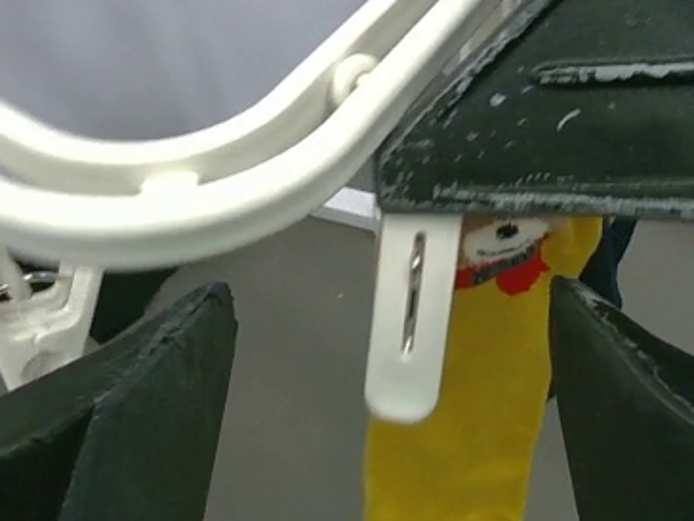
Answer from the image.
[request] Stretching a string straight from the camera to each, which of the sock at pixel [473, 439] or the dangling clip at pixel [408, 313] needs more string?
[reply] the sock
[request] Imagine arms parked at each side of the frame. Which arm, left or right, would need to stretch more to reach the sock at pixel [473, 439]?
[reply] left
